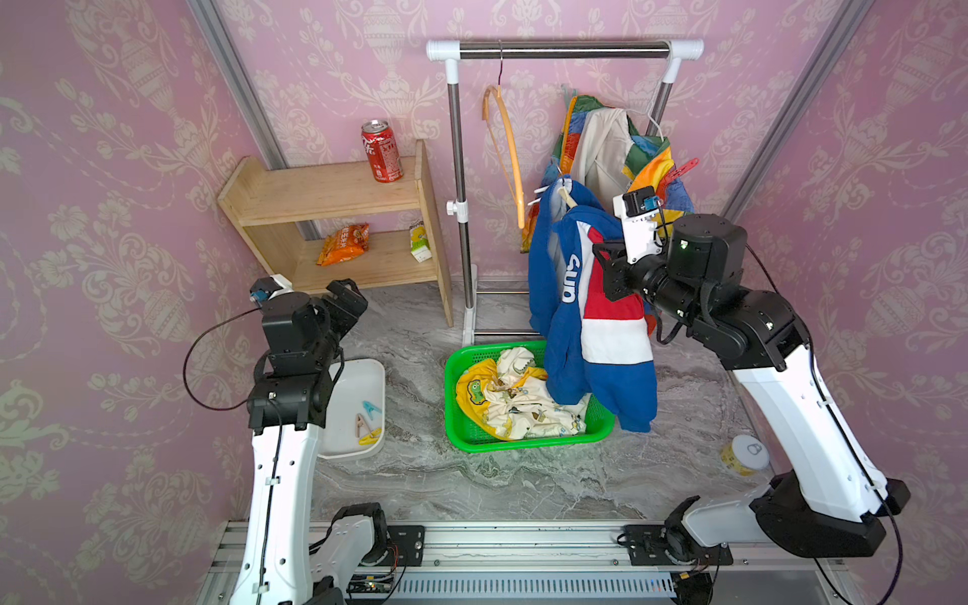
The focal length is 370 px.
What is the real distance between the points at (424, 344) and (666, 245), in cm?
72.9
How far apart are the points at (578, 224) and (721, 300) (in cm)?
28.0
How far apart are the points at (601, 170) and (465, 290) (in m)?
0.452
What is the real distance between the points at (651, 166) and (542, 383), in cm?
50.1
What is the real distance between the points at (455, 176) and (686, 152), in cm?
59.4
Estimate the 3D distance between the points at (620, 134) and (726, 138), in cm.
37.9
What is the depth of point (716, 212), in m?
1.065
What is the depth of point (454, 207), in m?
0.819
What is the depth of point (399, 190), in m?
0.812
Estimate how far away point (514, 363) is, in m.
0.893
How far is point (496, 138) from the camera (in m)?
0.909
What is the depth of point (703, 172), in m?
0.970
